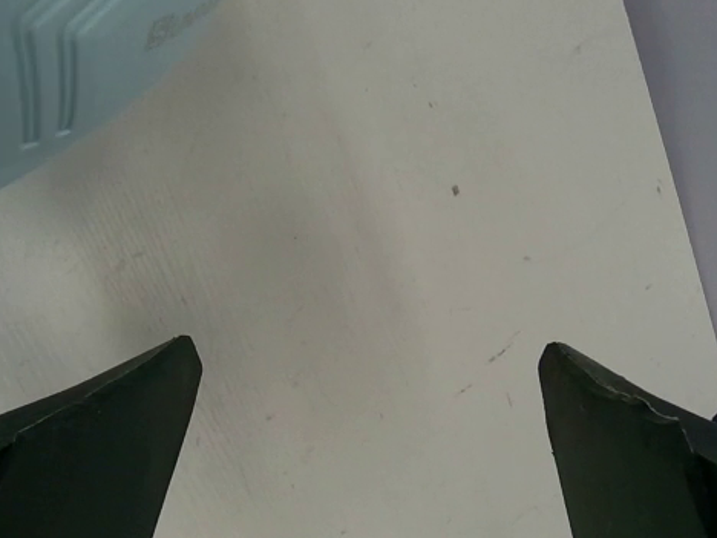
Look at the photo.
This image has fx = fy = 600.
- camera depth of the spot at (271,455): 320 mm
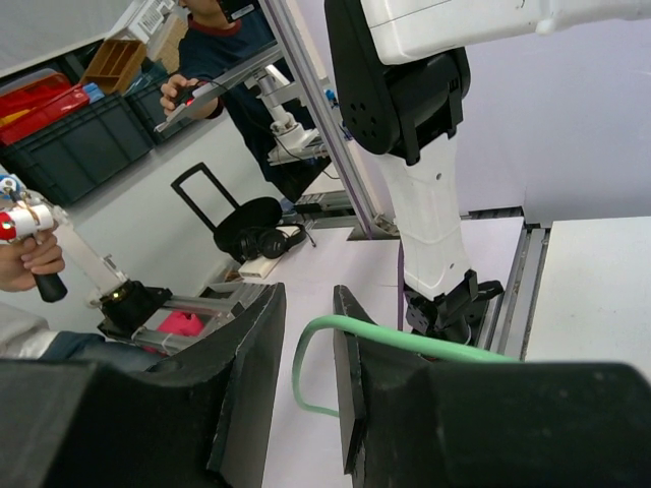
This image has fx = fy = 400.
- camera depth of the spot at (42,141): 1811 mm
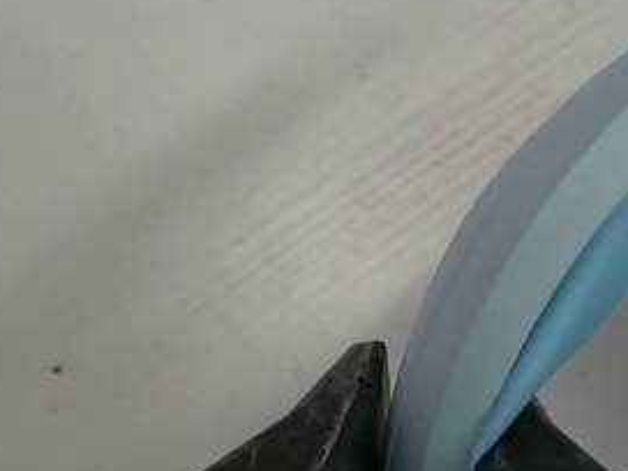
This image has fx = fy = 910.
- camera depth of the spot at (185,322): 277 mm
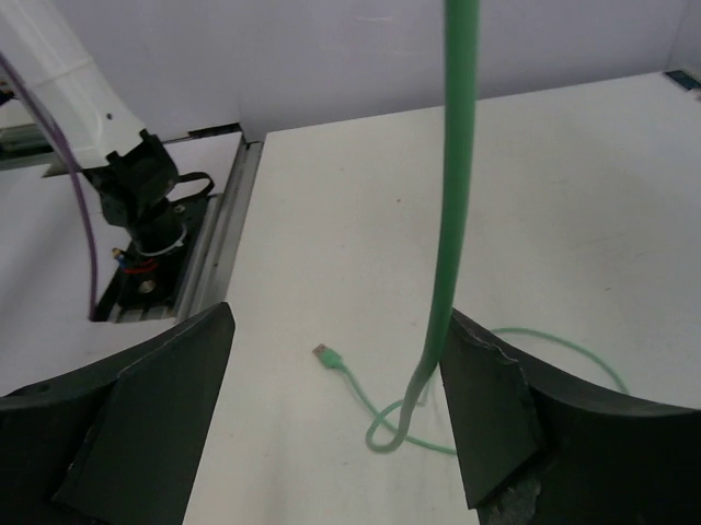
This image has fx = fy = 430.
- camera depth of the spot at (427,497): 306 mm
